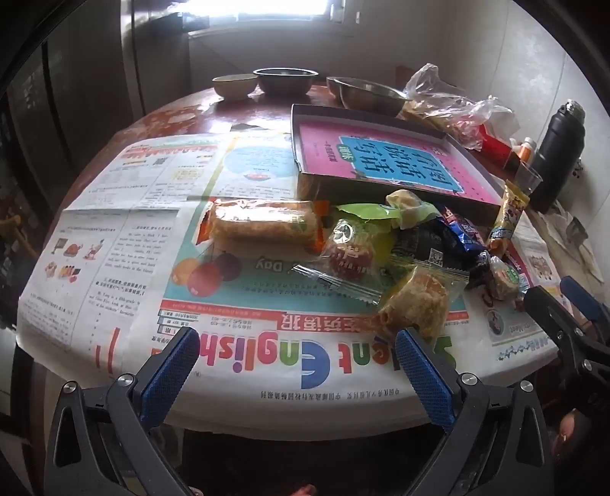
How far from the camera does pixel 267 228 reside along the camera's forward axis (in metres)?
0.164

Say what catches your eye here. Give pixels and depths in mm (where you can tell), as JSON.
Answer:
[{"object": "newspaper", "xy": [114, 237], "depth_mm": 180}, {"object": "clear-wrapped pastry", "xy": [416, 301]}]

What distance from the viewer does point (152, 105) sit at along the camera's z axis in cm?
67.5

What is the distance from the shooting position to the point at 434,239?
17.6 centimetres

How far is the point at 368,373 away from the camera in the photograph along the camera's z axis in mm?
131

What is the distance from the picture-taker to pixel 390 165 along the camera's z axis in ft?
0.878

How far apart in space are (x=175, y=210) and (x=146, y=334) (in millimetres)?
123

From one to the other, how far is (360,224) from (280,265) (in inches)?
2.56

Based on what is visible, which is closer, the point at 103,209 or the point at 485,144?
the point at 103,209

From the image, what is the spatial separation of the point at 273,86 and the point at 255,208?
46.6cm

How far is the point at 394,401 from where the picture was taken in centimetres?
12.1

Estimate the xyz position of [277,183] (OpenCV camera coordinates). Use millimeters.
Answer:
(-24, -81, 237)

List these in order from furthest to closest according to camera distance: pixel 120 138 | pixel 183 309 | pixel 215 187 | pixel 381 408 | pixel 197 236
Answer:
pixel 120 138
pixel 215 187
pixel 197 236
pixel 183 309
pixel 381 408

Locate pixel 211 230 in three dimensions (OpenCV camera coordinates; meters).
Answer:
(-0.067, -0.023, 0.168)

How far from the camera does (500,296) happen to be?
15.9cm

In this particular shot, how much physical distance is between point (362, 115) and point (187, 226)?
32.5 cm

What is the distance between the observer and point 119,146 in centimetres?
30.6

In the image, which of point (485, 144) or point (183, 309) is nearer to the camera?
point (183, 309)
